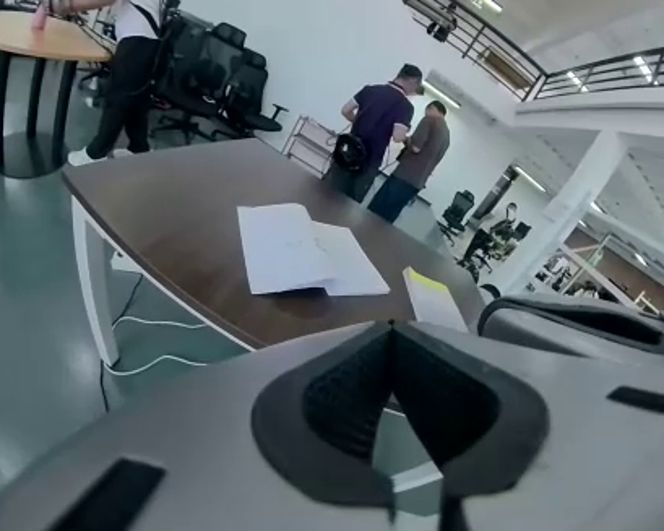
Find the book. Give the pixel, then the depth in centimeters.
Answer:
(304, 252), 53.4 centimeters

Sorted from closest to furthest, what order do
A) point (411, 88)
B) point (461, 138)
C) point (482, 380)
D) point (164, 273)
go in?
point (482, 380) < point (164, 273) < point (411, 88) < point (461, 138)

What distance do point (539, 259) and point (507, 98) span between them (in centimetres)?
324.6

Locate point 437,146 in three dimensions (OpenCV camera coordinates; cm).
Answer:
(85.7, -96.4, 172.6)

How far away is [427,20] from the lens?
2.717 meters

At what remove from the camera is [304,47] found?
209.6 cm

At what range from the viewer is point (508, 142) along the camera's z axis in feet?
13.362

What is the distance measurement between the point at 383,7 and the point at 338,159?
6.977ft

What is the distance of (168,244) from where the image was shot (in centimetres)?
41.7

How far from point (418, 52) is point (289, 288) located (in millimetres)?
2958

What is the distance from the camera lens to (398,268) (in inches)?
30.28

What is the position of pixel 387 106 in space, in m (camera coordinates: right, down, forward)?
(0.337, -1.046, 1.365)

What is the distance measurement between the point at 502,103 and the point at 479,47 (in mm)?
1147

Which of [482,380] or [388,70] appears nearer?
[482,380]

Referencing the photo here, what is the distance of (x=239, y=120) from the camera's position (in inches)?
86.70

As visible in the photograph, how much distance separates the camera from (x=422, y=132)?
5.521 ft

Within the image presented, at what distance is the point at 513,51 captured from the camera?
2568 millimetres

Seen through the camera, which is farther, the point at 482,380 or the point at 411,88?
the point at 411,88
